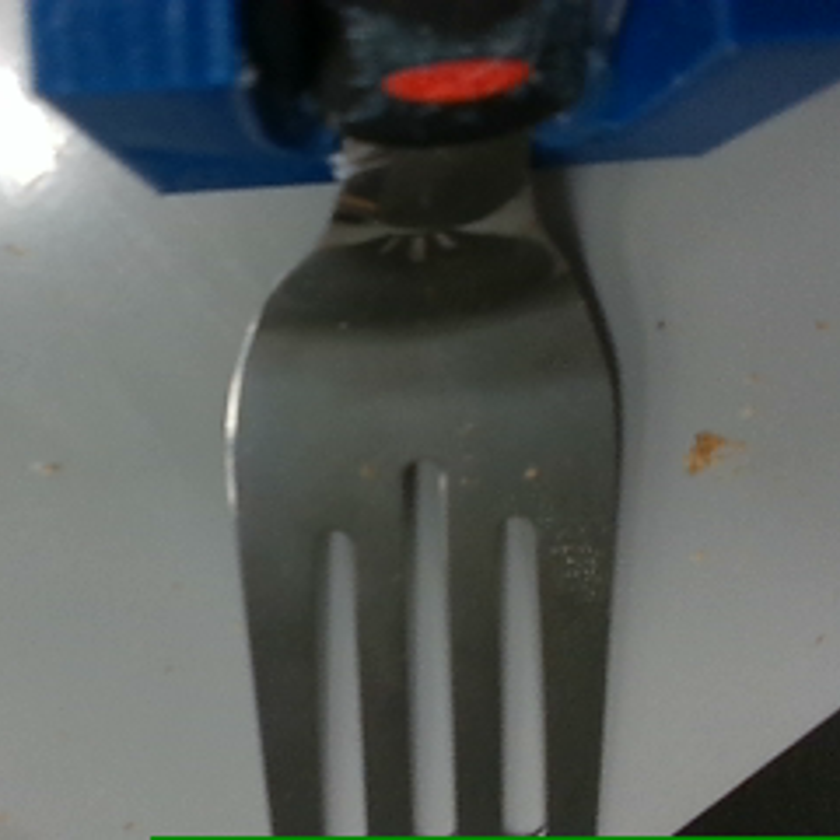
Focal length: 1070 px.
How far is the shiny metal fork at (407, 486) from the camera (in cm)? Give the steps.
Actual size ≈ 4.3 cm
Edges: (237, 490), (615, 483)
Size in the image = sqrt((615 - 237)^2 + (490 - 483)^2) = 378 px
Depth = focal length * actual size / size in the image = 1070 * 4.3 / 378 = 12.2 cm
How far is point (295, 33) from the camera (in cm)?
7.3
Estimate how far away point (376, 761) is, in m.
0.137
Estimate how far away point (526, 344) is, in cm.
11.3
